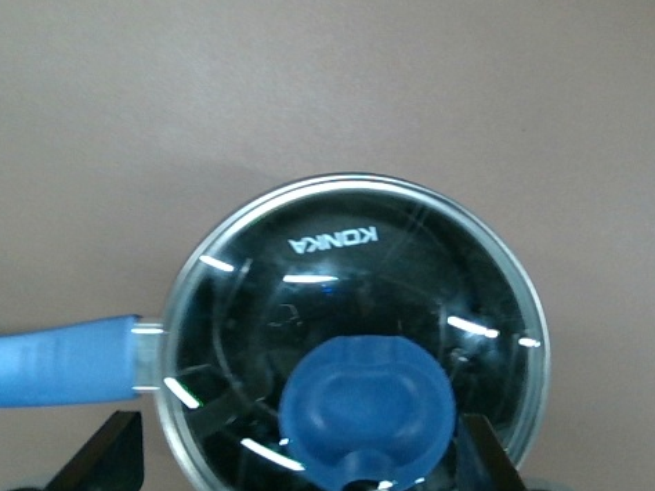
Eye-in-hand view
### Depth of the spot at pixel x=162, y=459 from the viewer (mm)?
324 mm

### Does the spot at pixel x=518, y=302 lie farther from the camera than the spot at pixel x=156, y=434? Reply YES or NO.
NO

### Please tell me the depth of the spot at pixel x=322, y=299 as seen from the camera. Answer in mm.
224 mm

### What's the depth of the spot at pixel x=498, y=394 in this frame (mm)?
240 mm

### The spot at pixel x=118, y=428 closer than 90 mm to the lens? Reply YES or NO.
NO

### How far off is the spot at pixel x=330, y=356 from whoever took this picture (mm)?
183 mm

